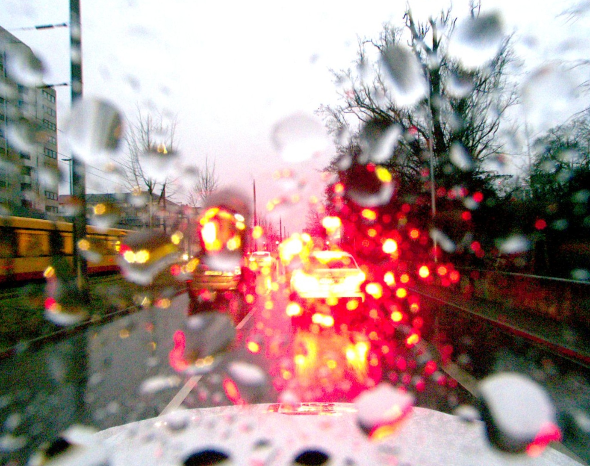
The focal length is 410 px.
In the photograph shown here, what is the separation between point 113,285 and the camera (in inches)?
706

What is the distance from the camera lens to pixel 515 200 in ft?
37.0

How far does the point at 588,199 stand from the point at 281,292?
7.79m

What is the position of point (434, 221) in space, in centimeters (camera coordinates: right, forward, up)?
(700, 2087, 55)

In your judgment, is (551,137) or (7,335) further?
(551,137)

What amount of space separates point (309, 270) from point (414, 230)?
13.6 m

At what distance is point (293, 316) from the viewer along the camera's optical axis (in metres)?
9.17

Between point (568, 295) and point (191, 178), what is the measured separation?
21.9 meters

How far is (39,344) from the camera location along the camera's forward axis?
6.69 meters

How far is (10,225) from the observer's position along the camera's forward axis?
1723cm

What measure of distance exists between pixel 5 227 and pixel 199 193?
10.7 meters

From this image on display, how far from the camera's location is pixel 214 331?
38.1 ft

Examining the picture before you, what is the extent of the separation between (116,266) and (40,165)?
60.8 metres

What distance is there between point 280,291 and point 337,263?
1431 millimetres

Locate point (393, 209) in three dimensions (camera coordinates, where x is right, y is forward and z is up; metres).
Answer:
(7.16, 30.27, 1.67)

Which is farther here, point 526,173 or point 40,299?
point 40,299

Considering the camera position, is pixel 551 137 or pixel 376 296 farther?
pixel 551 137

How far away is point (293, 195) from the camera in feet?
221

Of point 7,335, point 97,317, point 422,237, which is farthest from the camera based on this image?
point 422,237

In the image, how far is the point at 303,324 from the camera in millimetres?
9205

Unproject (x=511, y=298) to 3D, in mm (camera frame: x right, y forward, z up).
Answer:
(4866, 9282, -1455)

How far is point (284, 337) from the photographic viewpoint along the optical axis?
9.15 meters

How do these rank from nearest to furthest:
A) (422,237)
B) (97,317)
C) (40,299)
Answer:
(97,317) < (40,299) < (422,237)
